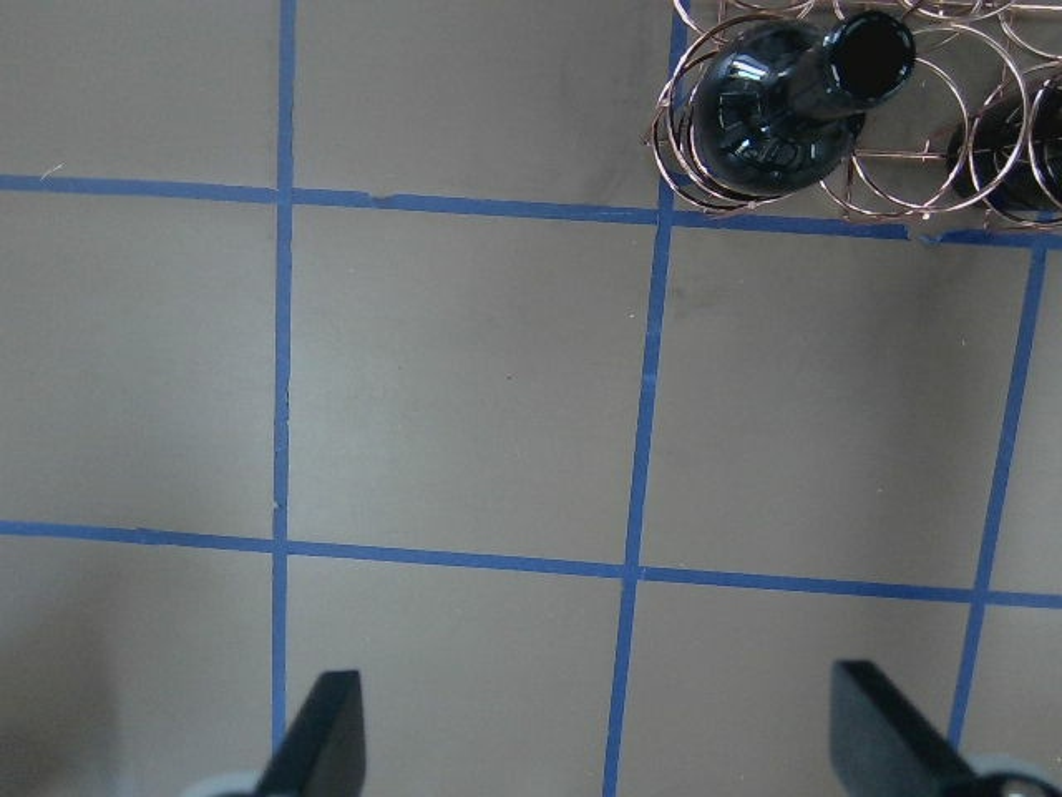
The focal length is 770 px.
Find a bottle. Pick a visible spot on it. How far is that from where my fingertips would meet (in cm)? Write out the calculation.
Where the fingertips would meet: at (592, 682), depth ≈ 16.0 cm
Bottle: at (784, 95), depth ≈ 27.9 cm
Forward = object depth − fingertip depth = 27.9 − 16.0 = 11.9 cm
Right of the fingertips ≈ 7.8 cm
Down from the fingertips ≈ -16.9 cm
Straight-line distance = √(forward² + right² + down²) = √(11.9² + 7.8² + (-16.9)²) = 22.1 cm
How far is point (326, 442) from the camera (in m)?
0.523
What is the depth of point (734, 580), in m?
0.529
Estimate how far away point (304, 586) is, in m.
0.542
